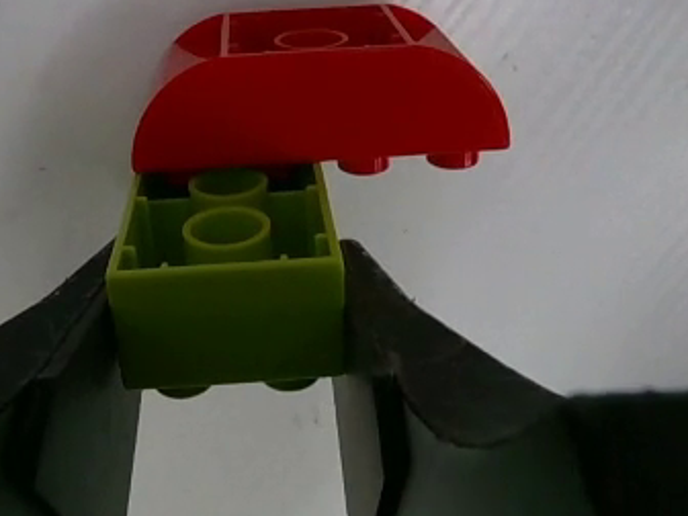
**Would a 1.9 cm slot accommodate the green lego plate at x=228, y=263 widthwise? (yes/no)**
No.

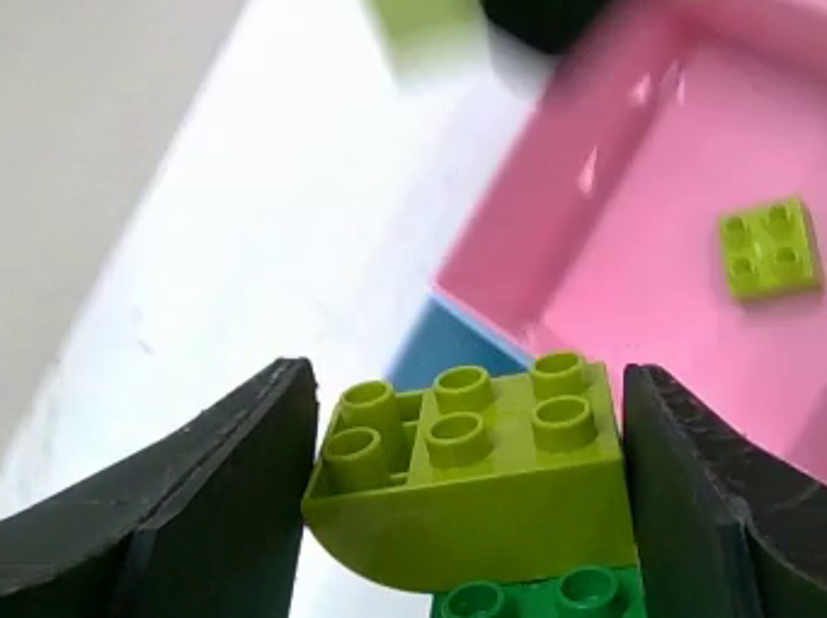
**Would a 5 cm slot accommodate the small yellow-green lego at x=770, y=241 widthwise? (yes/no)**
Yes.

